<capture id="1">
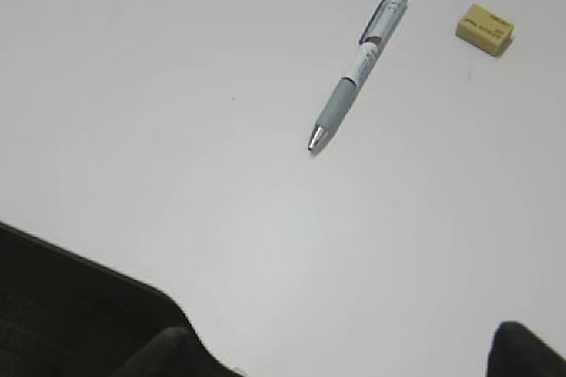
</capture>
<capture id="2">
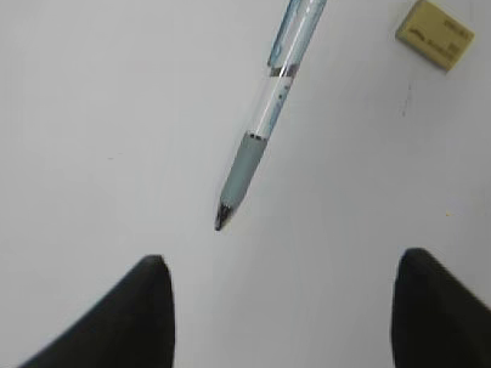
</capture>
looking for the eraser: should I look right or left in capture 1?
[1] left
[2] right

2

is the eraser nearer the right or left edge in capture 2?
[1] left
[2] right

2

